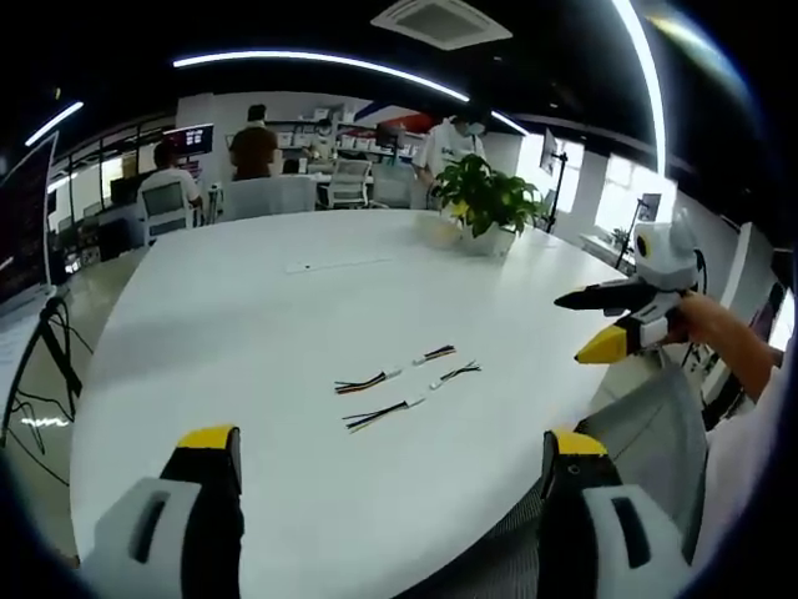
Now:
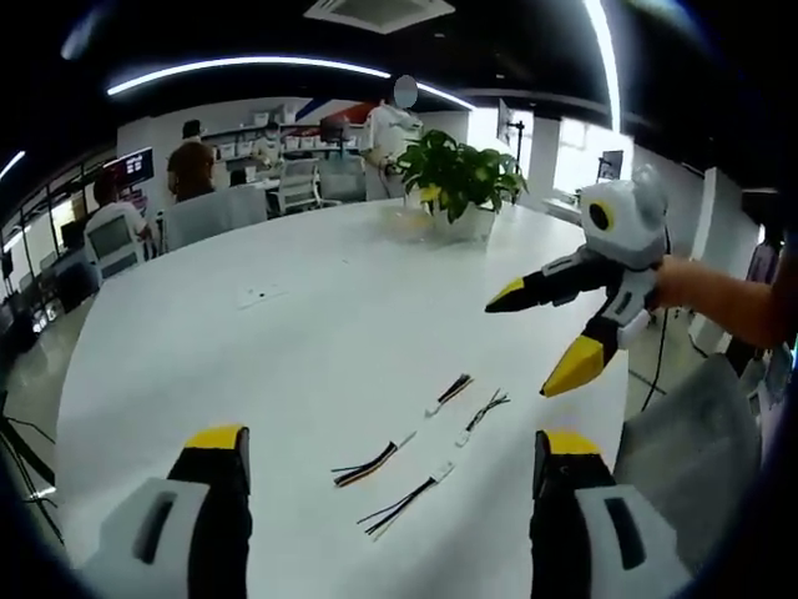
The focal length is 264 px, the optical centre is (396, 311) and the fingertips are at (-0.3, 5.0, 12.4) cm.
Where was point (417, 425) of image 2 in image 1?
[404, 366]
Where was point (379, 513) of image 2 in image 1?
[360, 416]
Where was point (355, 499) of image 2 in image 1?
[345, 403]
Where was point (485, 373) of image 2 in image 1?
[467, 347]
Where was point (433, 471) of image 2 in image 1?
[407, 398]
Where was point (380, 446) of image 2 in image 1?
[374, 373]
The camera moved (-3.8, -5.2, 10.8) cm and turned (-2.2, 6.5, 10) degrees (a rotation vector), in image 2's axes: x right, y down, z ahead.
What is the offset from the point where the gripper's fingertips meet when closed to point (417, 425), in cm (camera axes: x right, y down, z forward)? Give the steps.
In image 1: (404, 366)
Lens distortion: too large to triangulate
Depth ~ 25.1 cm
Right of the camera ~ 2.2 cm
Down from the camera ~ 11.6 cm
From the fingertips = (right, down, depth) - fingertips = (2.2, 11.6, 25.1) - (-0.3, 5.0, 12.4) = (2.5, 6.6, 12.7) cm
Would closing now pinch that exact spot? no
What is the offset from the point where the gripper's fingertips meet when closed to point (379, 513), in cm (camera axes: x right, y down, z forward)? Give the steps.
In image 1: (360, 416)
Lens distortion: too large to triangulate
Depth ~ 17.1 cm
Right of the camera ~ -1.3 cm
Down from the camera ~ 16.7 cm
From the fingertips = (right, down, depth) - fingertips = (-1.3, 16.7, 17.1) - (-0.3, 5.0, 12.4) = (-1.0, 11.7, 4.7) cm
Would closing now pinch that exact spot? no
